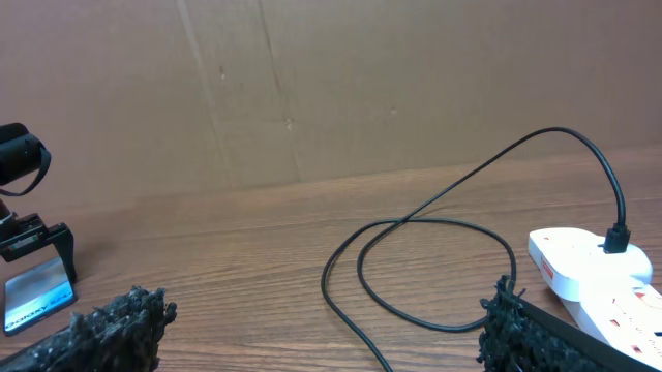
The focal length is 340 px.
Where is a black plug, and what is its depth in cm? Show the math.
Position in the image: (617, 239)
Opposite edges: (614, 252), (619, 224)
Size in the image = √((619 − 614)² + (252 − 224)²) = 28 px
Actual size ≈ 2.3 cm
Distance = focal length × actual size ÷ size in the image = 340 × 2.3 ÷ 28 = 27.9 cm
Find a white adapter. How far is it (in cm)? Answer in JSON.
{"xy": [598, 280], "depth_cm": 26.0}
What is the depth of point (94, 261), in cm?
52.7
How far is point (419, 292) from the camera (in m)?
0.35
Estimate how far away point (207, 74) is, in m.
0.61
